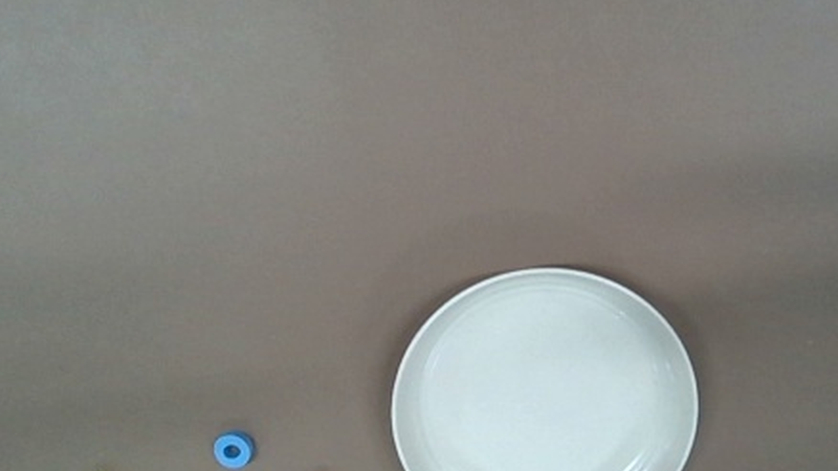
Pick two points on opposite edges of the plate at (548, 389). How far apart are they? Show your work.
Actual span ~ 19.7 cm
Opposite edges: (393, 409), (697, 409)
Span in pixels = 697 - 393 = 304 px
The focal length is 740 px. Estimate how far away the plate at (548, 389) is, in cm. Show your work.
Depth = focal length * actual span / span in pixels = 740 * 19.7 / 304 = 48.0 cm
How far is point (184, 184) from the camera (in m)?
0.46
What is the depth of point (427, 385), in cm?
49.0
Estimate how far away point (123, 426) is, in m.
0.51
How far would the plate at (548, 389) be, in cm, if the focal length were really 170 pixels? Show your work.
Depth = focal length * actual span / span in pixels = 170 * 19.7 / 304 = 11.0 cm
